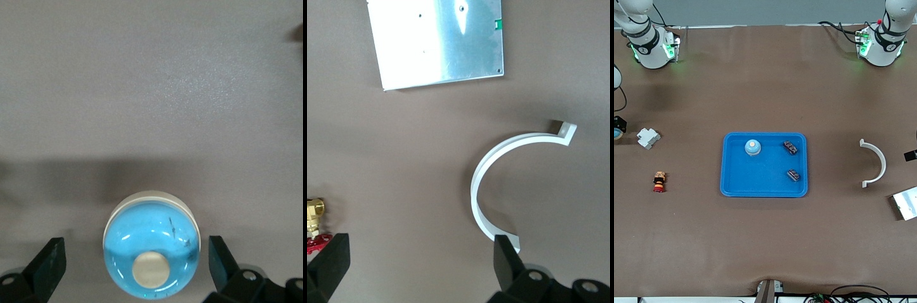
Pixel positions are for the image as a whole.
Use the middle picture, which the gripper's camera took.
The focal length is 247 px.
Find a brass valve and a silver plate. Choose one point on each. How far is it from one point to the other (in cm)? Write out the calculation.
Brass valve: pixel (309, 221), depth ~ 35.2 cm
Silver plate: pixel (438, 41), depth ~ 24.9 cm
Difference across the image ~ 28.2 cm
Depth difference = 35.2 - 24.9 = 10.3 cm
Straight-line distance = sqrt(difference across the image**2 + depth difference**2) = sqrt(28.2**2 + 10.3**2) = 30.0 cm
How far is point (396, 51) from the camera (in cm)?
25.4
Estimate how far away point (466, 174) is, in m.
0.332
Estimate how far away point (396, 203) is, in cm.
35.6
